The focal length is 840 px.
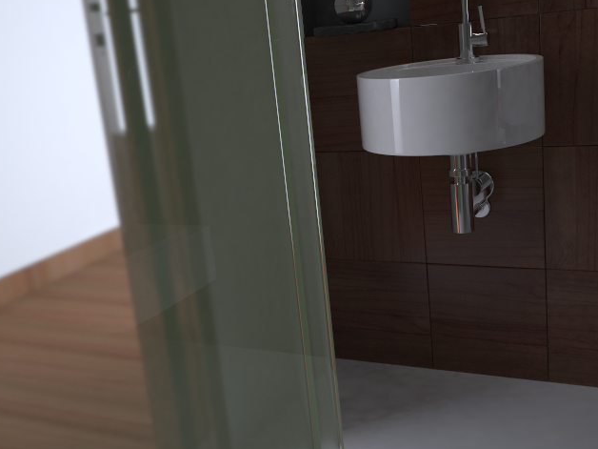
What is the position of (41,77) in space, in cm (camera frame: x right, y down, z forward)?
(-14, -8, 45)

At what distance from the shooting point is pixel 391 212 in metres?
2.36

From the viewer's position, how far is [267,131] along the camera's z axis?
666mm

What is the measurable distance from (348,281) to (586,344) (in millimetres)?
665

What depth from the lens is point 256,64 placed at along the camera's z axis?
2.13 ft

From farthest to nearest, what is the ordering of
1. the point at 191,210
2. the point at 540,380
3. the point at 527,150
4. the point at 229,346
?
the point at 540,380 > the point at 527,150 > the point at 229,346 > the point at 191,210

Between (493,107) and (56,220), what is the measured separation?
4.79ft

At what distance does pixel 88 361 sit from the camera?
0.48 meters

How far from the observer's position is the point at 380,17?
234cm

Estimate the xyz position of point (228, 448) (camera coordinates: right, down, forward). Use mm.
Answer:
(-53, 167, 623)

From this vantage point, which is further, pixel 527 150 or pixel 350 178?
pixel 350 178

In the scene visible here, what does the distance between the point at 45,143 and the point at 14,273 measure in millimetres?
72

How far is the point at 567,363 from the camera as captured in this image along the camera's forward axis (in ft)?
7.38

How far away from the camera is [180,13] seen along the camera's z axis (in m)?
0.56

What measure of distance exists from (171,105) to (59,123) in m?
0.11

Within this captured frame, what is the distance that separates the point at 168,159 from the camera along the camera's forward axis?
1.80 feet

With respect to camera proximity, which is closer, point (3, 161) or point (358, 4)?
point (3, 161)

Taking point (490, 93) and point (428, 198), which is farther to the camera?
point (428, 198)

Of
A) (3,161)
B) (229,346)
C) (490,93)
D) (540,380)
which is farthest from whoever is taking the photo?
(540,380)

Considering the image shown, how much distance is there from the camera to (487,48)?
212 cm

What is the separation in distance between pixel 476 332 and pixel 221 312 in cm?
183

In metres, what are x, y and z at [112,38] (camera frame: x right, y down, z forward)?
(-0.11, -0.11, 0.50)

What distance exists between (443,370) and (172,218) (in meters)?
1.97
